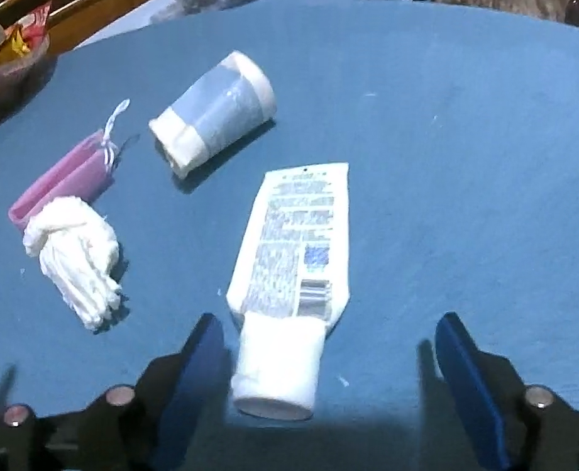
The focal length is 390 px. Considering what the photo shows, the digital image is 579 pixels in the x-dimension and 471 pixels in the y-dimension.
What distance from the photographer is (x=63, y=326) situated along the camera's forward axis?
0.573 ft

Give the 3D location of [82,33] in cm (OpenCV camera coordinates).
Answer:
(-69.6, -64.2, 99.8)

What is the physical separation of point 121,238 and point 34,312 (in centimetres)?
7.1

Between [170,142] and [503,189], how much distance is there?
181mm

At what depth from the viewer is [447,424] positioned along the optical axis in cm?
11.2

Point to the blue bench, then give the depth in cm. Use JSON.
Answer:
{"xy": [454, 128], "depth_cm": 21.2}

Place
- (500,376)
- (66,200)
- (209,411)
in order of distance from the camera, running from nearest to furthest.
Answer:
1. (500,376)
2. (209,411)
3. (66,200)

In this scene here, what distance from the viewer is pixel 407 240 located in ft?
0.546

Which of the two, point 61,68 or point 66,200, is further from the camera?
point 61,68

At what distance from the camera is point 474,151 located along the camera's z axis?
0.640 ft

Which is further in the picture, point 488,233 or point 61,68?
point 61,68

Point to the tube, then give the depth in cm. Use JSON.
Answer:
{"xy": [290, 248], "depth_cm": 16.6}

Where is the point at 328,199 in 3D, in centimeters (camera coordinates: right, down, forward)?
(1.9, -1.7, 18.5)

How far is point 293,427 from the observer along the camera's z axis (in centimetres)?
12.4

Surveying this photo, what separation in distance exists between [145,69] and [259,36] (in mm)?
134

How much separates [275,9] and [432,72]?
255 mm

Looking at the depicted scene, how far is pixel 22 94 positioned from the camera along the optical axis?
487 mm

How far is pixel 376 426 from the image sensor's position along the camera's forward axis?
0.118 meters

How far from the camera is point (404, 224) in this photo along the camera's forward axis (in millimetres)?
173
